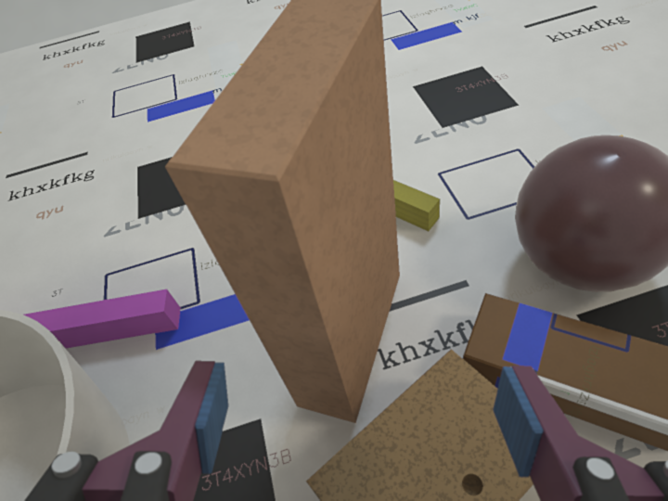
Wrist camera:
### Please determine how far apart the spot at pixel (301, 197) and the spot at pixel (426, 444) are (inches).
4

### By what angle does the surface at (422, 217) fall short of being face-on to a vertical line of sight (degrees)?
90

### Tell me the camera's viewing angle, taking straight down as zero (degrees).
40

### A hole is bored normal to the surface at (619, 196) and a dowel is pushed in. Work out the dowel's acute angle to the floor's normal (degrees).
34

